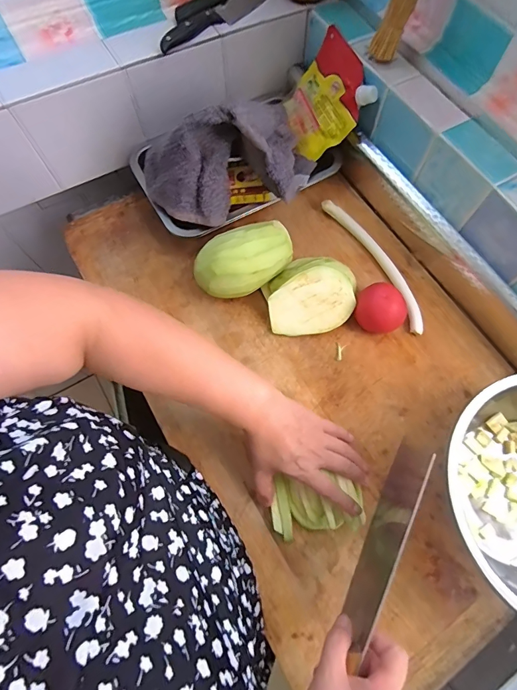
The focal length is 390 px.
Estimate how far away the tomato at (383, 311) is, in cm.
53.4
